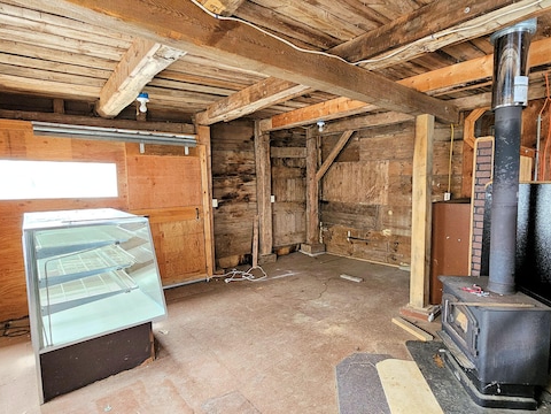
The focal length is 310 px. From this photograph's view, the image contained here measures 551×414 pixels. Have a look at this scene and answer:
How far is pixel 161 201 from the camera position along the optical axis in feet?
13.9

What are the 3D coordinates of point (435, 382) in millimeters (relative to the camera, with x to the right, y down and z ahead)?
(1157, 1261, 2184)

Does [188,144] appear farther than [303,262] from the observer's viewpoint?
No

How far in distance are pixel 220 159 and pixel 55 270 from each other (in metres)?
2.99

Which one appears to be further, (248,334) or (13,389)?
(248,334)

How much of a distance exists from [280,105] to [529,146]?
9.74 ft

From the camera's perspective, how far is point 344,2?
169 cm

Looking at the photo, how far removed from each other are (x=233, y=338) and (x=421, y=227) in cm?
221

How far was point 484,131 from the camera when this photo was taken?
3.88 meters

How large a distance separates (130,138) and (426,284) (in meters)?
3.82

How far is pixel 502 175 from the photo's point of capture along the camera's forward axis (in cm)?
207

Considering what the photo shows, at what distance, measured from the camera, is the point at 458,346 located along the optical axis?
219 cm

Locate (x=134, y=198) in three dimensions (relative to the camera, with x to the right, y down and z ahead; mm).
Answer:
(-1760, -109, 4033)

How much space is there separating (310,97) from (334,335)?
260 cm

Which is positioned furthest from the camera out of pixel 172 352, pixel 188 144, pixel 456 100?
pixel 188 144

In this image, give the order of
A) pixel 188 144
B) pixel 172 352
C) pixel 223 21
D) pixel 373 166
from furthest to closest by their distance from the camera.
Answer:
pixel 373 166, pixel 188 144, pixel 172 352, pixel 223 21

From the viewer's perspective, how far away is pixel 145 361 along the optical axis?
2.51 meters

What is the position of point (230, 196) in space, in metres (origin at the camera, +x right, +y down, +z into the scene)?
(-0.72, -0.18, 5.07)

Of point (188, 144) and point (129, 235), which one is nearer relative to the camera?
point (129, 235)

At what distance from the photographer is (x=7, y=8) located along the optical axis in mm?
1761

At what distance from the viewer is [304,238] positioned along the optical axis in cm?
612

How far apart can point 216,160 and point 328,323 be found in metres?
2.97

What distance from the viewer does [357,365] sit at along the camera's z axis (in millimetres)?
2397
